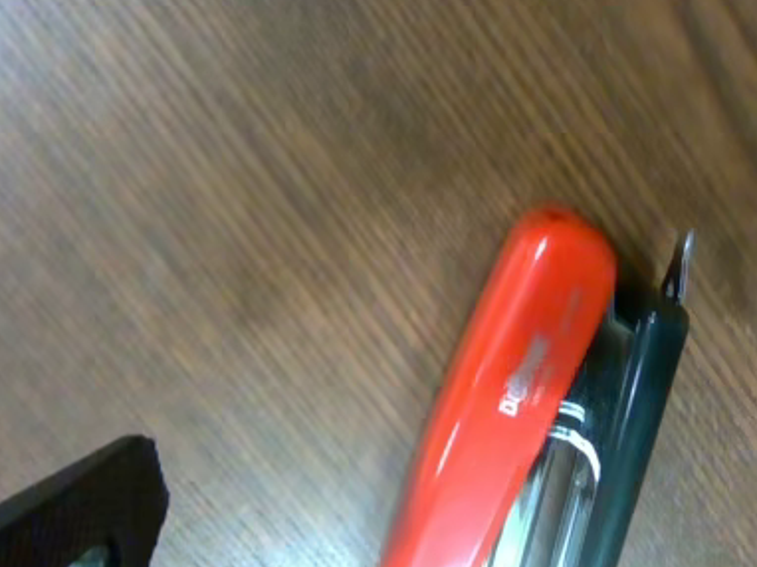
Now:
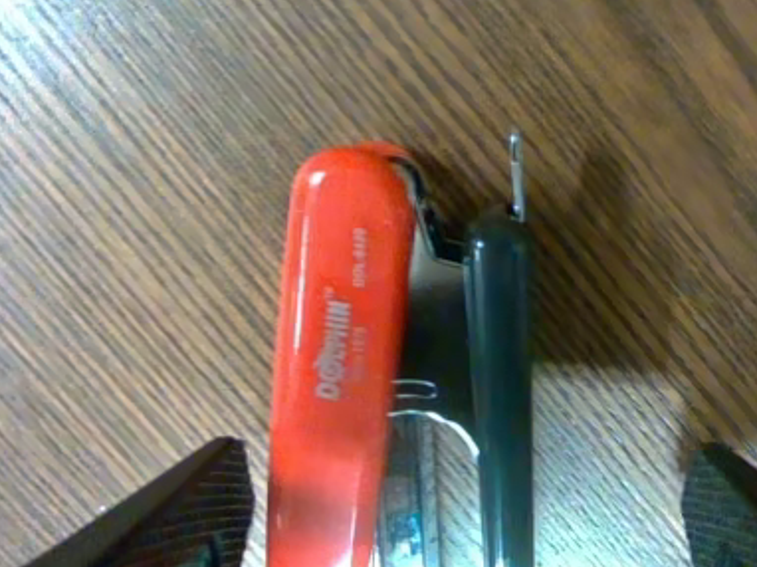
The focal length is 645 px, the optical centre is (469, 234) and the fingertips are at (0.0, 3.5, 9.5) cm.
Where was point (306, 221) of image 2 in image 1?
[527, 271]
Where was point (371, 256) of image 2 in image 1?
[578, 309]
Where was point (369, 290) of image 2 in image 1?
[569, 334]
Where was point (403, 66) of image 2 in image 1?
[558, 149]
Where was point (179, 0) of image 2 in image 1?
[371, 78]
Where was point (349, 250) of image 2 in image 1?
[562, 301]
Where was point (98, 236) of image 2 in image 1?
[272, 271]
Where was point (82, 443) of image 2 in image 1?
[235, 454]
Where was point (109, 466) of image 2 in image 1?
[256, 473]
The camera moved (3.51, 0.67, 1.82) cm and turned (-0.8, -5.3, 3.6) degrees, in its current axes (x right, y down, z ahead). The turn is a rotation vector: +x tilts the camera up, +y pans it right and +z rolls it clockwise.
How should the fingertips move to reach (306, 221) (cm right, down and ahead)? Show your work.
Same point in image 1: (527, 271)
Lens distortion: small
Corrected for the turn = (527, 271) rotated by (0.8, 5.3, -3.6) degrees = (590, 257)
Shift in x = 590 − 306 = 284 px
Pixels from centre = 590 − 469 = 121 px
Depth = (focal length × move right − pixels from centre × move ahead) / shift = (645 × 3.51 − 121 × 1.82) / 284 = (2263.95 − 220.22) / 284 = 2043.73 / 284 = 7.2 cm
Right of the camera = (x − centre x) × depth / focal length = (306 − 469) × 7.2 / 645 = -1.8 cm
Down from the camera = (y − centre y) × depth / focal length = (221 − 234) × 7.2 / 645 = -0.1 cm
Offset = (right, down, depth) − fingertips = (-1.8, -0.1, 7.2) − (0.0, 3.5, 9.5) = (-1.8, -3.6, -2.3) cm
Between the fingers? no
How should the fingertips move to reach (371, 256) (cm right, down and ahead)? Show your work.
Same point in image 1: (578, 309)
Lens distortion: small
Corrected for the turn = (578, 309) rotated by (0.8, 5.3, -3.6) degrees = (645, 292)
Shift in x = 645 − 371 = 274 px
Pixels from centre = 645 − 469 = 176 px
Depth = (focal length × move right − pixels from centre × move ahead) / shift = (645 × 3.51 − 176 × 1.82) / 274 = (2263.95 − 320.32) / 274 = 1943.63 / 274 = 7.1 cm
Right of the camera = (x − centre x) × depth / focal length = (371 − 469) × 7.1 / 645 = -1.1 cm
Down from the camera = (y − centre y) × depth / focal length = (256 − 234) × 7.1 / 645 = 0.2 cm
Offset = (right, down, depth) − fingertips = (-1.1, 0.2, 7.1) − (0.0, 3.5, 9.5) = (-1.1, -3.3, -2.4) cm
Between the fingers? no
